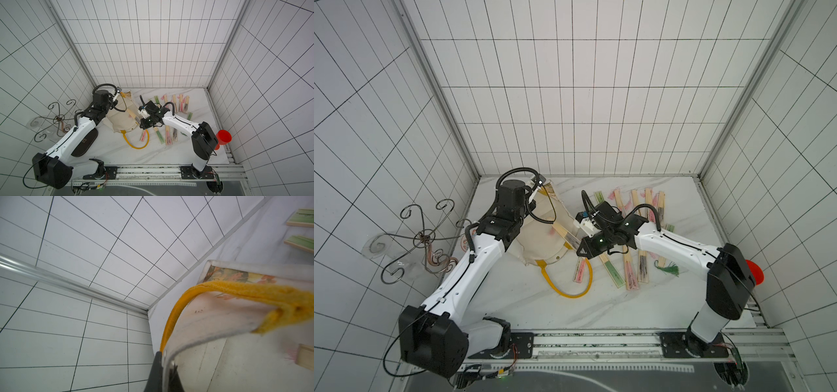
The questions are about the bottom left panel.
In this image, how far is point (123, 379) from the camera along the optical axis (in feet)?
1.243

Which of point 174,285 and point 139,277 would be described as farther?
point 174,285

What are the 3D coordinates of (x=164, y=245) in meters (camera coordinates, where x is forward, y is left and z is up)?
(0.417, -0.008, 0.174)

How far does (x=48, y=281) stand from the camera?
38.7cm

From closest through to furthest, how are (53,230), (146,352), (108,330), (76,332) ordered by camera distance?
1. (53,230)
2. (76,332)
3. (108,330)
4. (146,352)

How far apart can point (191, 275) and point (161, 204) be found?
257mm

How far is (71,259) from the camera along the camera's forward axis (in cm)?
37.3

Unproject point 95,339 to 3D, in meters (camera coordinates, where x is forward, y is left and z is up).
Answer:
(0.393, 0.239, -0.150)

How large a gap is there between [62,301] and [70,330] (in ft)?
0.365

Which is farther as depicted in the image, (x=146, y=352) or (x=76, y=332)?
(x=146, y=352)

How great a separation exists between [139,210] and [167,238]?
125 mm

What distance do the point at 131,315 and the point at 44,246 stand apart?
1.265ft

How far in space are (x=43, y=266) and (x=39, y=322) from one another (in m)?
0.175

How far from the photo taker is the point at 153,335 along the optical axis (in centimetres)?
50.9

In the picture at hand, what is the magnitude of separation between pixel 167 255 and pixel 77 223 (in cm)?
29.9

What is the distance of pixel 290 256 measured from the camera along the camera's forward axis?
0.865 feet

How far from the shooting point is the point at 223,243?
408 mm

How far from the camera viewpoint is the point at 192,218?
0.376 m

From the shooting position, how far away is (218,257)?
0.401 meters

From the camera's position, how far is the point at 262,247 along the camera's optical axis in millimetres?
313

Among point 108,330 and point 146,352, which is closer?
point 108,330

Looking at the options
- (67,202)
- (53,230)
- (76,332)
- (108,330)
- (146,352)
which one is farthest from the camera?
(146,352)

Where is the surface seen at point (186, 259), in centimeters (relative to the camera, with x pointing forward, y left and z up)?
(48.0, -10.6, 14.1)
